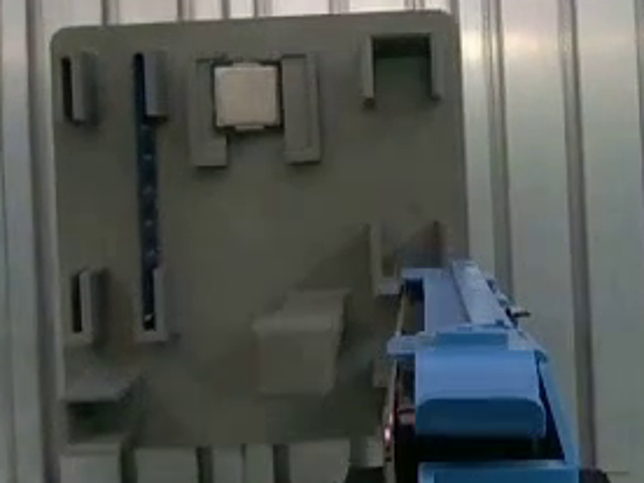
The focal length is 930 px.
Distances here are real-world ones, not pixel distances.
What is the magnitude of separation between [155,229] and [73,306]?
0.053 meters

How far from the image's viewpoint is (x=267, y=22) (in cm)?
47.4

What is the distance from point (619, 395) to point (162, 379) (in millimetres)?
236

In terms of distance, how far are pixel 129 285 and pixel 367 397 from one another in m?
0.133

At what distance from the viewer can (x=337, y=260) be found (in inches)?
18.81

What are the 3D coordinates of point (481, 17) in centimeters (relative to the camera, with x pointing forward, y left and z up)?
(47.3, -8.4, 11.7)

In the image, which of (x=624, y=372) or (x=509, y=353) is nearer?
(x=509, y=353)

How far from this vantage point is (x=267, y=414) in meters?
0.485

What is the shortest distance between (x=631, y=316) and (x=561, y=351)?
4.1 cm

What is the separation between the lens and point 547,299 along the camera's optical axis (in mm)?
479

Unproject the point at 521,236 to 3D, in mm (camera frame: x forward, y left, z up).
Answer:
(478, -104, 3)

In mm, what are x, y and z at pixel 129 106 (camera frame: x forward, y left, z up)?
(473, 96, 69)

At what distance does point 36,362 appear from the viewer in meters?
0.503

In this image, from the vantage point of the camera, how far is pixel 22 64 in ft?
1.619

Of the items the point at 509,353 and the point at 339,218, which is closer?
the point at 509,353

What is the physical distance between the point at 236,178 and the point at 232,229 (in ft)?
0.086

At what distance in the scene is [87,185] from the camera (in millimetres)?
485

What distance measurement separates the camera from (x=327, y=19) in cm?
47.1

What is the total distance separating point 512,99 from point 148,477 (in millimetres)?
273

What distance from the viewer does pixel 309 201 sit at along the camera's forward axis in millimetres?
476
